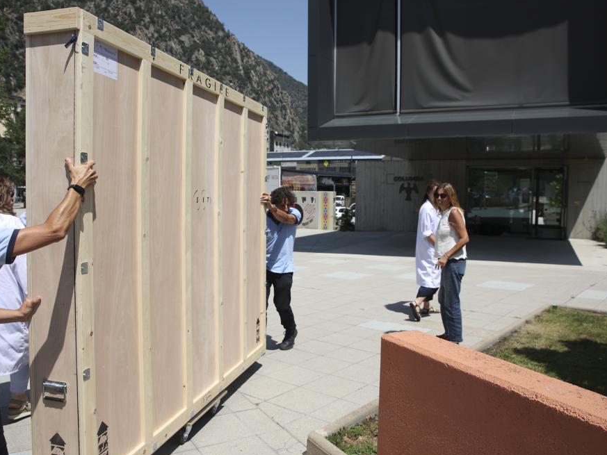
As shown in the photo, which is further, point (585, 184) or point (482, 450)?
point (585, 184)

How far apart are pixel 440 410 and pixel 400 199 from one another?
20405 mm

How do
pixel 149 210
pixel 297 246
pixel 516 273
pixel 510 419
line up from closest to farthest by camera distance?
pixel 510 419, pixel 149 210, pixel 516 273, pixel 297 246

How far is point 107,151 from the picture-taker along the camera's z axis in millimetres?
2795

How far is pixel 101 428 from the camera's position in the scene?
2791 mm

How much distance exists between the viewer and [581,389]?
7.71 ft

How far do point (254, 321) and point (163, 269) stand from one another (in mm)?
1968

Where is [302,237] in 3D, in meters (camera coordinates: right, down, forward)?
(-0.04, 0.41, 20.75)

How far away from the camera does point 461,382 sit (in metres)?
2.59

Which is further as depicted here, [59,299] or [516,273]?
[516,273]

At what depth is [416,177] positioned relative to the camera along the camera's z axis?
22.3 m

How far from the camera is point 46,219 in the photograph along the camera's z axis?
8.32 ft

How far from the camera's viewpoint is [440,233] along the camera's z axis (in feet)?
20.3

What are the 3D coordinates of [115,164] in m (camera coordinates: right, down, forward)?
(-1.05, -0.35, 2.87)

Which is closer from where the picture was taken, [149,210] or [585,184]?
[149,210]

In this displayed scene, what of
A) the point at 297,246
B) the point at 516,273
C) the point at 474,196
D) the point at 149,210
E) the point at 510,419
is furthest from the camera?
the point at 474,196

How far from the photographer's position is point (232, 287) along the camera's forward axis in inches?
186

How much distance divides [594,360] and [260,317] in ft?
12.3

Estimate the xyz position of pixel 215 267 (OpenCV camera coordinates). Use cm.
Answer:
(-73, 33, 431)

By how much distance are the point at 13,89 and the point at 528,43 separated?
7793cm

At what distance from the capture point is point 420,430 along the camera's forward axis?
286 centimetres

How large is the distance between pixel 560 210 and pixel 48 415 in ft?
68.7

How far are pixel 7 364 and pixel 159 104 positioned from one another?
2.43m
